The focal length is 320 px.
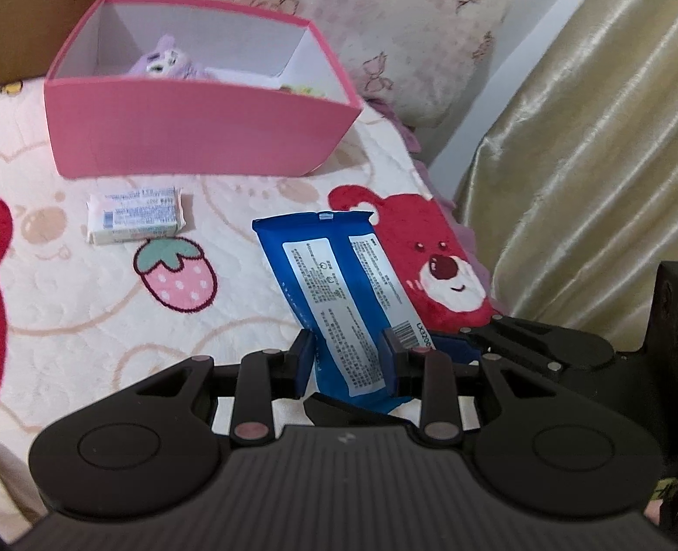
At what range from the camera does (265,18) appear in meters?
0.311

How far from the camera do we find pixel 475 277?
0.407m

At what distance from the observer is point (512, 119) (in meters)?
0.543

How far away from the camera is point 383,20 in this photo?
0.372 meters

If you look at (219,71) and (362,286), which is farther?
(219,71)

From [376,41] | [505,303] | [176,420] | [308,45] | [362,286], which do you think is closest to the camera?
[176,420]

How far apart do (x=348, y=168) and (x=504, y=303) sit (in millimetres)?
592

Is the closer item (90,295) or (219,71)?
(90,295)

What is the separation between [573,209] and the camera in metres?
0.558

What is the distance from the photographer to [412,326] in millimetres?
178

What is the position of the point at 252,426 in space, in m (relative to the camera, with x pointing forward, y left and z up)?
(0.063, 0.019, -0.032)

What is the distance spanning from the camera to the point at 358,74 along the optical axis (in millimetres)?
439

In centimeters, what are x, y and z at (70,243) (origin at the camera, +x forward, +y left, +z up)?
(19.9, 22.3, 2.4)

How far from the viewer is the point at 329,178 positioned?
370mm

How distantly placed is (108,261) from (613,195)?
800mm

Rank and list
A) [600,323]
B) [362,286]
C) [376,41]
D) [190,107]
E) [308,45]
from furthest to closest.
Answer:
[600,323], [376,41], [308,45], [190,107], [362,286]

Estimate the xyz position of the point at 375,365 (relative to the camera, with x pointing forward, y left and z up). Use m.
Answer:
(0.159, -0.018, -0.045)

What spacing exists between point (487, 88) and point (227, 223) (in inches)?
33.72

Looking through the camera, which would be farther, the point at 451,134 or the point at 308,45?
the point at 451,134

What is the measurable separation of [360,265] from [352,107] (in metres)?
0.170

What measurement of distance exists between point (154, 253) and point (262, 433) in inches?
8.99

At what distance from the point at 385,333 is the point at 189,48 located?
421mm

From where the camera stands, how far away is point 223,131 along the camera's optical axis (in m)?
0.247
